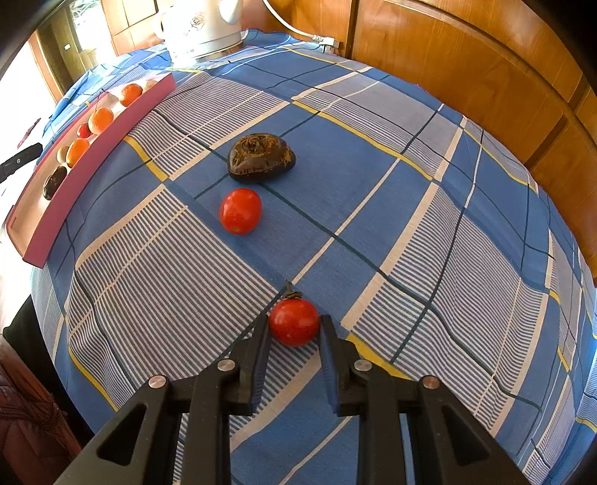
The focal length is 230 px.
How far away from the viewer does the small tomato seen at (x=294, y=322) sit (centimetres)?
~10.7 centimetres
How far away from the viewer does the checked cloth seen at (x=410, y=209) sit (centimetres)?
~15.8 centimetres
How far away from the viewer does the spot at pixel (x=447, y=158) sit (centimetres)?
~18.3 centimetres
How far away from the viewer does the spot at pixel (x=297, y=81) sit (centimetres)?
~22.6 centimetres
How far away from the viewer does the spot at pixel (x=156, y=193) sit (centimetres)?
~15.6 centimetres
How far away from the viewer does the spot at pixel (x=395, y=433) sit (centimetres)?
~4.4 centimetres
